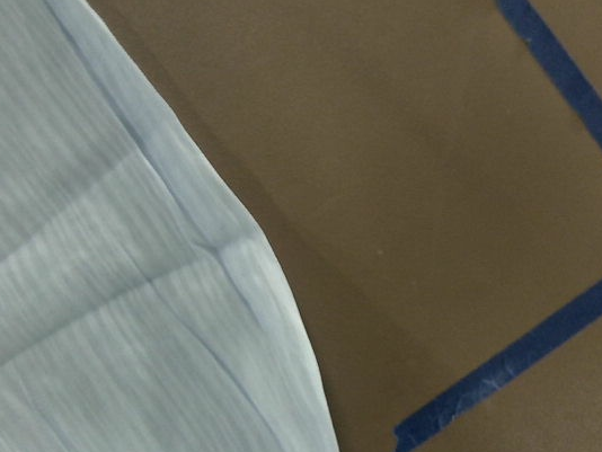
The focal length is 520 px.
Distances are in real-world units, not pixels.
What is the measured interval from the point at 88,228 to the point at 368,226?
9.7 centimetres

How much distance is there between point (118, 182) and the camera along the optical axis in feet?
0.592

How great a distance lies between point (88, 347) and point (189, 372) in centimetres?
3.7

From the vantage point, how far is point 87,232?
18.1 cm

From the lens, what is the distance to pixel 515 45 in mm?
181

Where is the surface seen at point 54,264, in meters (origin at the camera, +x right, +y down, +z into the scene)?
(-0.086, 0.013, 0.180)

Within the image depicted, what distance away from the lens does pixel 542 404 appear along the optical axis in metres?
0.178

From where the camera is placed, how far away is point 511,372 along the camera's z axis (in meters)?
0.178

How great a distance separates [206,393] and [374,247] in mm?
77

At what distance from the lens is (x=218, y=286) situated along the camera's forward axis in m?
0.178

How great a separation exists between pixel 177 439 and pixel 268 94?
0.124 m

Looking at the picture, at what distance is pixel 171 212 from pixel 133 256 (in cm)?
2.0

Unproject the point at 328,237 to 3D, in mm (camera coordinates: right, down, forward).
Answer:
(10, 4, 181)

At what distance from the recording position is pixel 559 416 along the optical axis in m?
0.178

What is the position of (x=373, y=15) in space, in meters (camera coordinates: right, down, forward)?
(0.025, -0.073, 0.183)

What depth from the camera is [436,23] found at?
0.182 meters

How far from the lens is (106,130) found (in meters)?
0.181

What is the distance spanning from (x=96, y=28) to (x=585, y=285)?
0.626 ft
